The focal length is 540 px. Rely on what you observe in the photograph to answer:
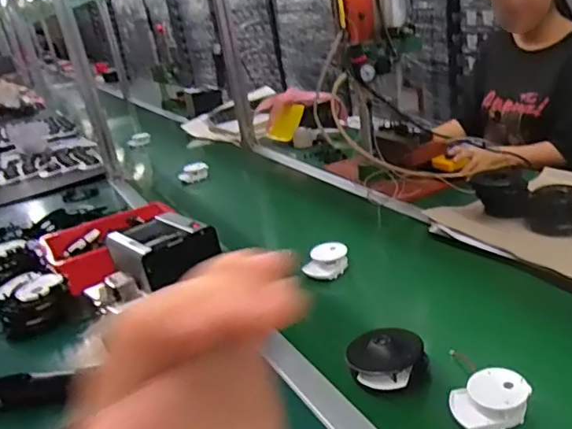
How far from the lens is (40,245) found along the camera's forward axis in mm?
1100

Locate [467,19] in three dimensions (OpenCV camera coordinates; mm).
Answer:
(934, -993, 2664)

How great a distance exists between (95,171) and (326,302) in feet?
2.96

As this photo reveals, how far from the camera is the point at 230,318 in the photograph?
159 millimetres

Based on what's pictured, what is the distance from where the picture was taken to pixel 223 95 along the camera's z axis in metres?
2.33

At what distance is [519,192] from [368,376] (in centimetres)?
57.7

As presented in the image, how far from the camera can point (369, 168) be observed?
4.247 ft

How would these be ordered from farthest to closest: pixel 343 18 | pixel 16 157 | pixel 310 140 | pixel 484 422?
1. pixel 16 157
2. pixel 310 140
3. pixel 343 18
4. pixel 484 422

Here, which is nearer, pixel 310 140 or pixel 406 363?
pixel 406 363

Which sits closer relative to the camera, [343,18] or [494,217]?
[494,217]

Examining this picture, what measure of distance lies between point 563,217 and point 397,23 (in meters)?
0.61

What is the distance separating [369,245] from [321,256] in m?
0.48

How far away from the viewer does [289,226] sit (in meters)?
1.72

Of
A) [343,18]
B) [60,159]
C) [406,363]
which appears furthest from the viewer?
[60,159]

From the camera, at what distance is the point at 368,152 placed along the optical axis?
4.270ft

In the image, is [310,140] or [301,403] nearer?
[301,403]

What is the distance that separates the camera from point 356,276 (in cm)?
139.2

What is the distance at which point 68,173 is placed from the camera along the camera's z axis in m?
1.83

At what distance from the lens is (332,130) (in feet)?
4.78

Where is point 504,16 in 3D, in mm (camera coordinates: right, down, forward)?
(543, -489, 1279)

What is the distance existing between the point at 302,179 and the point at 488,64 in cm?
66.3

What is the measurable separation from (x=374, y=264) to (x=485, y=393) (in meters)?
0.82

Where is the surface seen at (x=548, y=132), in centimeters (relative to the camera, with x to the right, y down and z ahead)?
(67.3, -21.0, 130.2)
